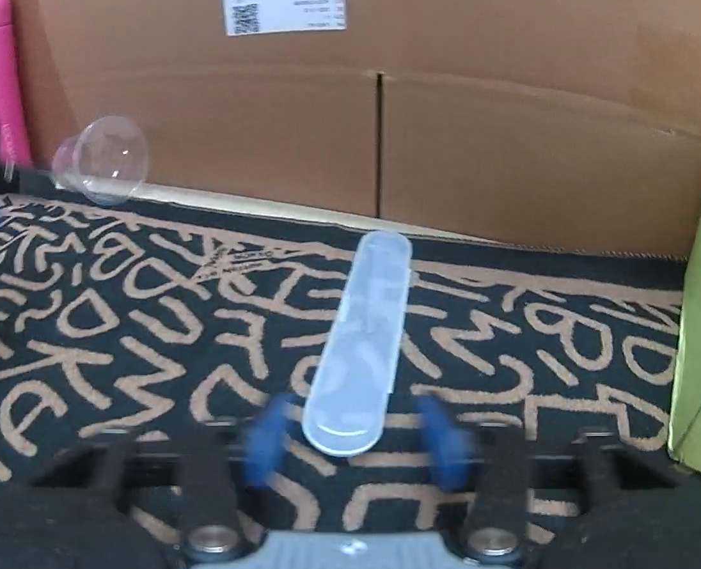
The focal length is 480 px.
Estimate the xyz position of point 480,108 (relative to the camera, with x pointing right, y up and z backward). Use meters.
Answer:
(0.071, 0.098, -0.240)

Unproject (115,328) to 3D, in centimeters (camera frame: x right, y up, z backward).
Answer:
(-10.9, -1.9, -19.9)

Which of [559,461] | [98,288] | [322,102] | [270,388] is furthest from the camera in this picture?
[322,102]

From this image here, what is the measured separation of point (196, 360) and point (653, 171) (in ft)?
0.830

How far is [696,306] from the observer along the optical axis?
0.173 m

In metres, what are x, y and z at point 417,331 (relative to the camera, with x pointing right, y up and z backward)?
(0.029, -0.020, -0.201)

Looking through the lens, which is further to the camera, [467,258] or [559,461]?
[467,258]

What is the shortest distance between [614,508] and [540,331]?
0.144 meters

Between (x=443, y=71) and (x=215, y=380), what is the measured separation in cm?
19.4

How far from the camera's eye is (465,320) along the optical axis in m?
0.206

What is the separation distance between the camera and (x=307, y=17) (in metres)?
0.241

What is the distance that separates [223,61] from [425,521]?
0.280 meters

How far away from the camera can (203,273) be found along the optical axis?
23.5 centimetres

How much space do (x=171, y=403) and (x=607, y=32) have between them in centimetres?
26.6

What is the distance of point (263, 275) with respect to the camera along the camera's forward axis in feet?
0.767

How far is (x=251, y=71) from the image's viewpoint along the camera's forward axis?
271 millimetres

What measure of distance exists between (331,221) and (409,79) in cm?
10.0

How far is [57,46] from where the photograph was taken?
0.301 meters

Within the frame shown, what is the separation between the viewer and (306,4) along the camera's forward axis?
23.7cm

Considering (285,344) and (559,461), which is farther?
(285,344)

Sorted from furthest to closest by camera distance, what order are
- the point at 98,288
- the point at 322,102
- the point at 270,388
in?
the point at 322,102, the point at 98,288, the point at 270,388

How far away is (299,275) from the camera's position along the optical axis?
0.770ft

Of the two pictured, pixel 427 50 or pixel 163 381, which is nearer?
pixel 163 381
